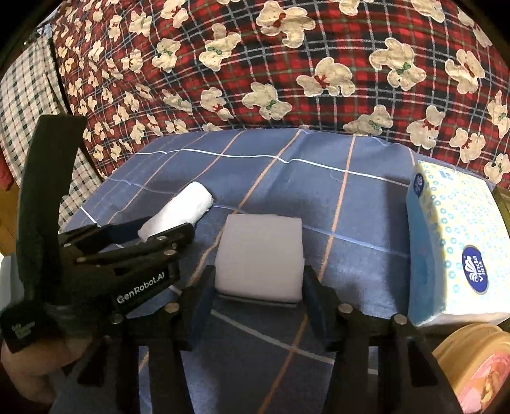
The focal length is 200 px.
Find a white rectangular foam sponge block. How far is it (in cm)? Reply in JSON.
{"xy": [259, 263], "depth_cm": 11.3}
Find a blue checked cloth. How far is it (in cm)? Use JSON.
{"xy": [346, 186], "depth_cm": 18.3}
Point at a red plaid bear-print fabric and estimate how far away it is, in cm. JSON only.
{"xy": [183, 71], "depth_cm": 24.1}
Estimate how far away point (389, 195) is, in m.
0.164
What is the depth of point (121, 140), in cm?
49.6
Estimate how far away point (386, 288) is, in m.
0.110
